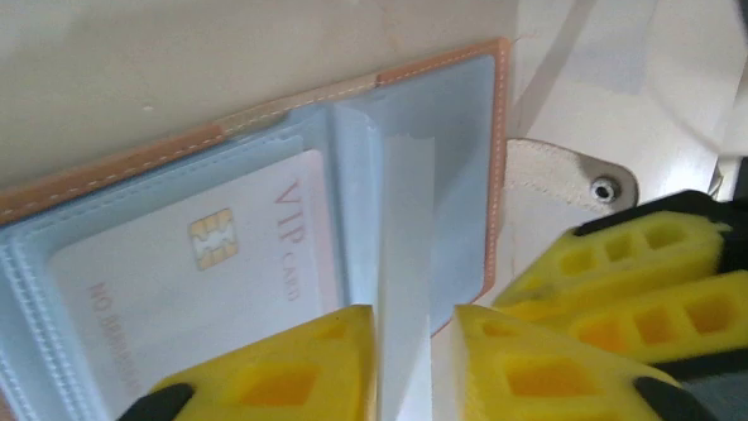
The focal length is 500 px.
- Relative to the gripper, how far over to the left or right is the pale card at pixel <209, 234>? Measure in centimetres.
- Left: 4.1 centimetres.
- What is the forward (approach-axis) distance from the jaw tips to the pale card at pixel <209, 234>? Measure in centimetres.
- Approximately 1.2 centimetres.
